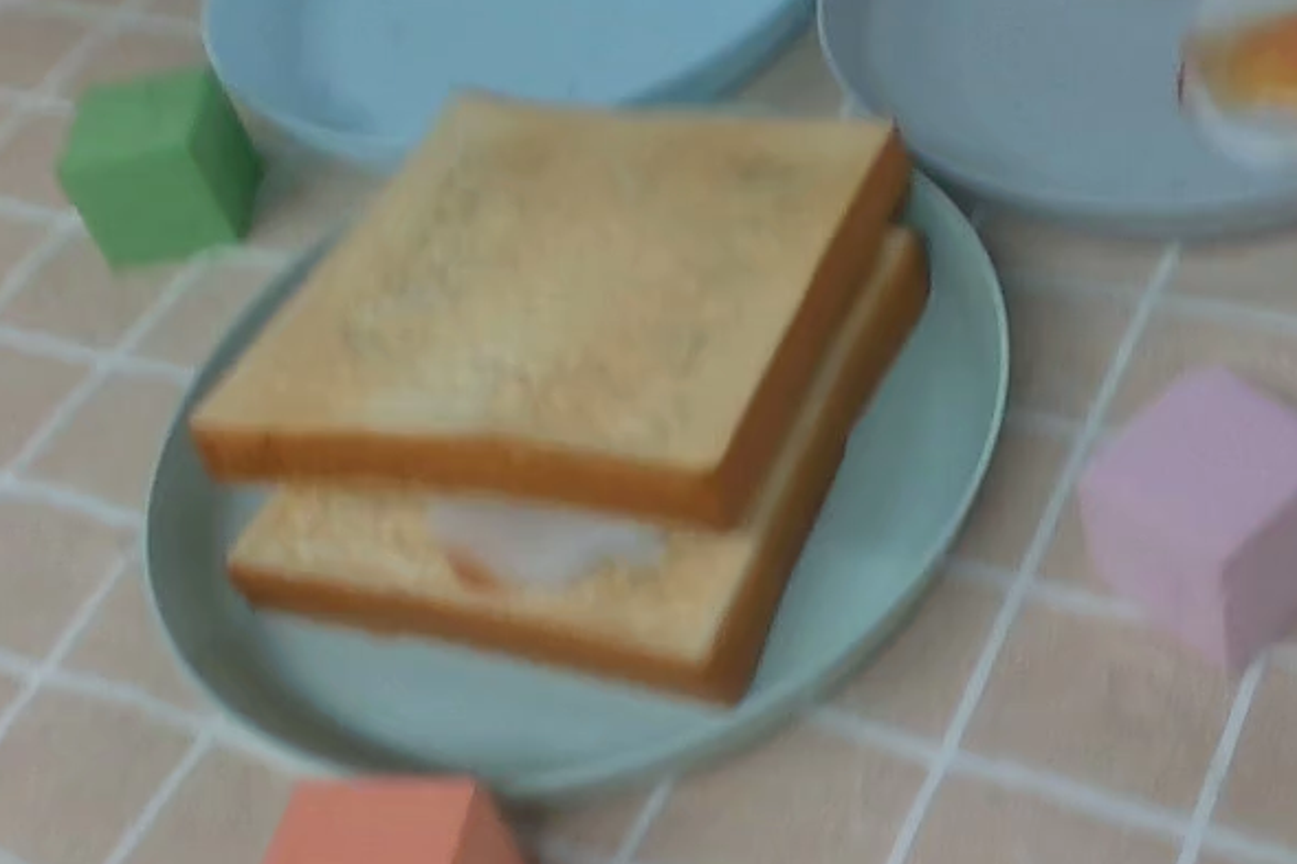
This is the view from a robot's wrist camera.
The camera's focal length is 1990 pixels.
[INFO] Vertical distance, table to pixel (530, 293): 4.6 centimeters.
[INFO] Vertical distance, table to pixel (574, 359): 4.8 centimeters.
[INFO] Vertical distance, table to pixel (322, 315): 4.5 centimeters.
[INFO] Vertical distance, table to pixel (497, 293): 4.6 centimeters.
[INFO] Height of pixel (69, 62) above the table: 0.0 centimeters.
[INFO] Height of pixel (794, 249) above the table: 4.5 centimeters.
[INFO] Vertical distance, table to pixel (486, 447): 4.8 centimeters.
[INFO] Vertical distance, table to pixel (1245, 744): 0.0 centimeters.
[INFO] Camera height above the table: 31.9 centimeters.
